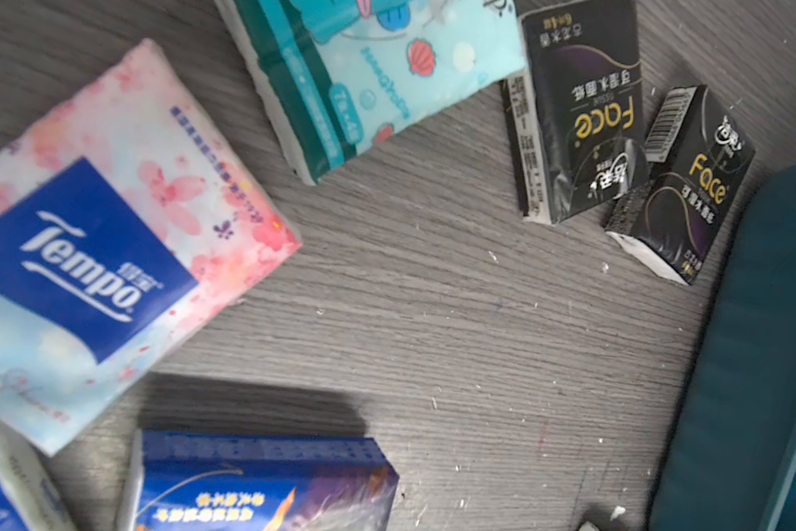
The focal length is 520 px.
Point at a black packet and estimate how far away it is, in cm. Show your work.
Position in the image: (577, 113)
Endpoints: (508, 113), (642, 102)
Size in pixels = √((642 - 508)² + (113 - 102)²) = 134 px
True size ≈ 4.8 cm
Depth = focal length · true size / size in pixels = 520 · 4.8 / 134 = 18.6 cm
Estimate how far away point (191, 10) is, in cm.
13.1
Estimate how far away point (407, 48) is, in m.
0.130
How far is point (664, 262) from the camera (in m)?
0.216
